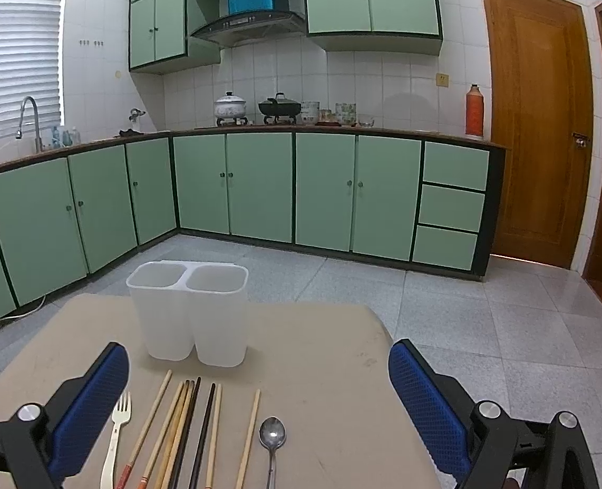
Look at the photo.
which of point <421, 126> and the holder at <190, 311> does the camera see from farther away Farther: point <421, 126>
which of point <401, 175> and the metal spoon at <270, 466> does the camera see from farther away Farther: point <401, 175>
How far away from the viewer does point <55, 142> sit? Roughly 1.64m from the viewpoint.
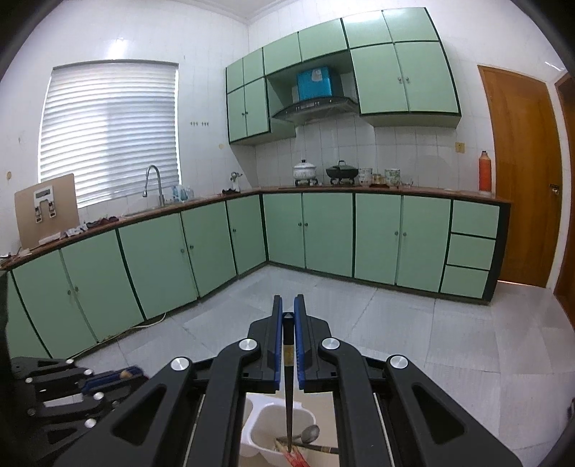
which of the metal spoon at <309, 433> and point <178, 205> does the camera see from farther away Farther: point <178, 205>
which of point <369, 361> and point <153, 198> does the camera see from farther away Farther: point <153, 198>
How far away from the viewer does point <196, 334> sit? Roughly 1.27m from the viewpoint.
